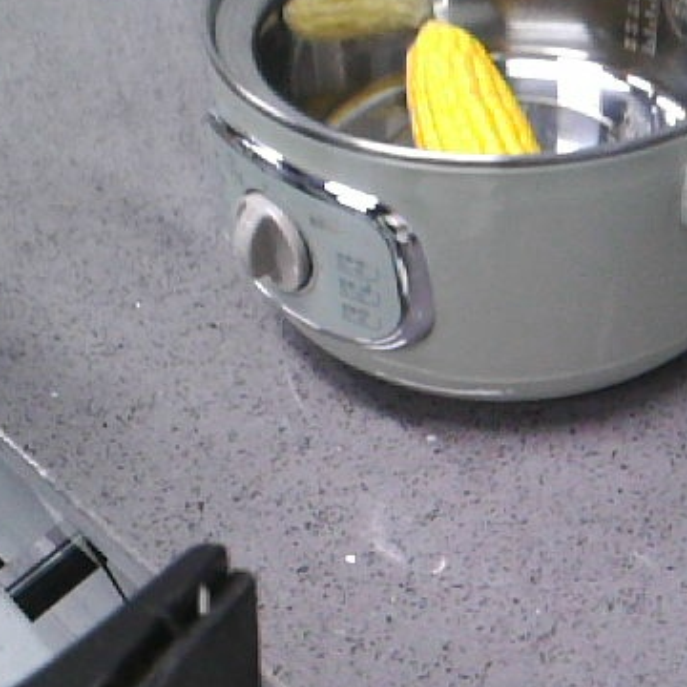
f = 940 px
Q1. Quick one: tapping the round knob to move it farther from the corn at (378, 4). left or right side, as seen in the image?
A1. Right

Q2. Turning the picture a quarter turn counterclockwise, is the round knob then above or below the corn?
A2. Below

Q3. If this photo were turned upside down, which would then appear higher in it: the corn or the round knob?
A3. The round knob

